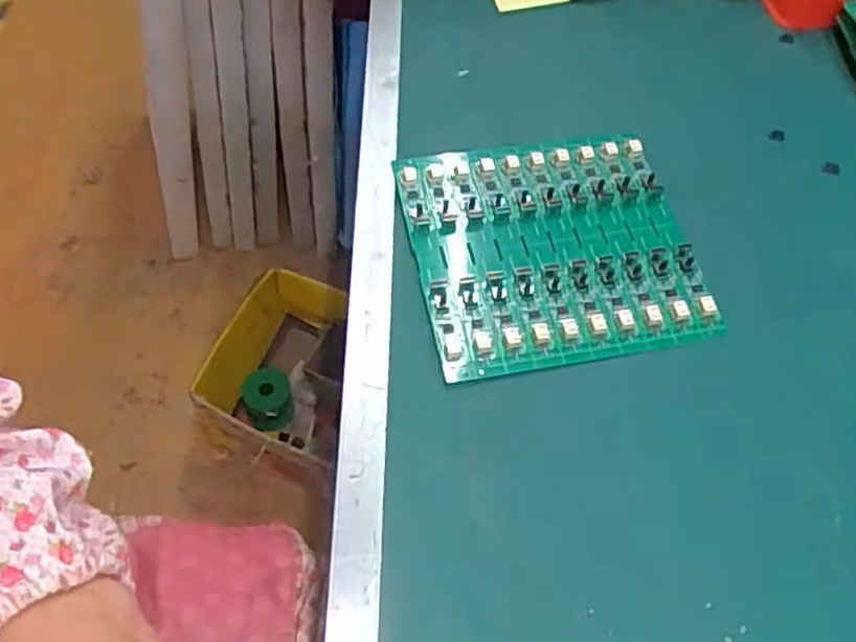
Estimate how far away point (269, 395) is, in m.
1.06
